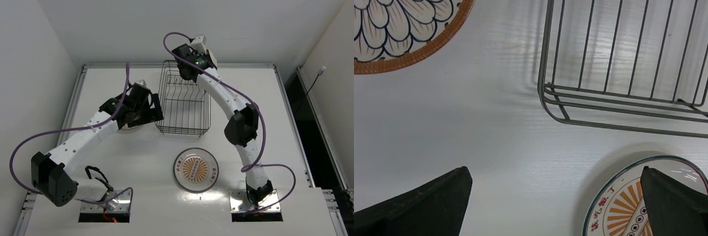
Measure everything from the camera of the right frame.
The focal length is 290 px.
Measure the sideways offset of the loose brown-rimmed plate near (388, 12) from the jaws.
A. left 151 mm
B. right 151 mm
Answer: A
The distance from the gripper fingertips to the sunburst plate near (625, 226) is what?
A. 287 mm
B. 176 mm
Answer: A
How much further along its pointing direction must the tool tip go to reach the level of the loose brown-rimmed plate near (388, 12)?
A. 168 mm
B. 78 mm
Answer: A
